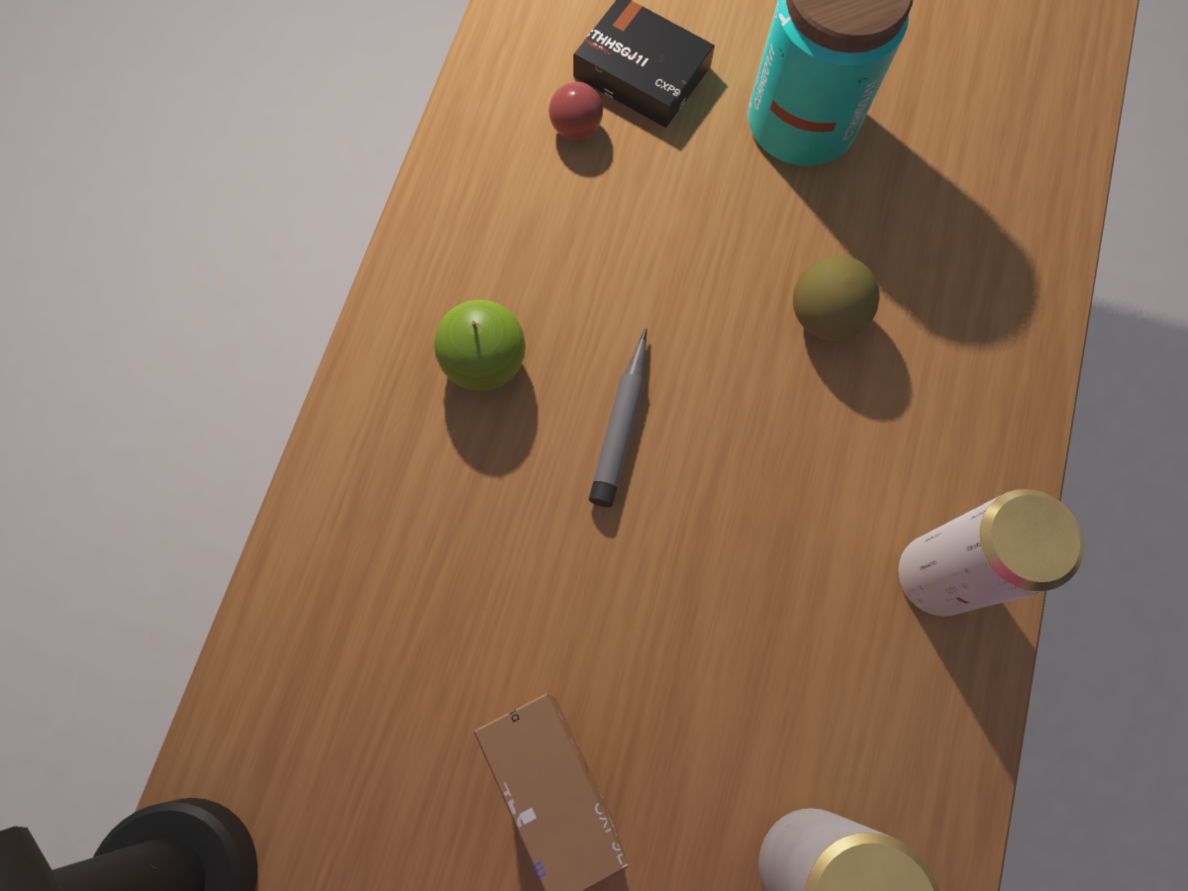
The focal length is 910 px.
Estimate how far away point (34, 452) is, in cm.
132.7
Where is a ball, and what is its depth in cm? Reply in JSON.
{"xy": [575, 110], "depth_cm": 64.4}
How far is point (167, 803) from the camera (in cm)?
51.7
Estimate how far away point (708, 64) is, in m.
0.688
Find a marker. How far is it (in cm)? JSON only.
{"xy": [619, 429], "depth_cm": 59.8}
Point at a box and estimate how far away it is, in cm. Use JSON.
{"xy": [552, 796], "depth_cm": 40.1}
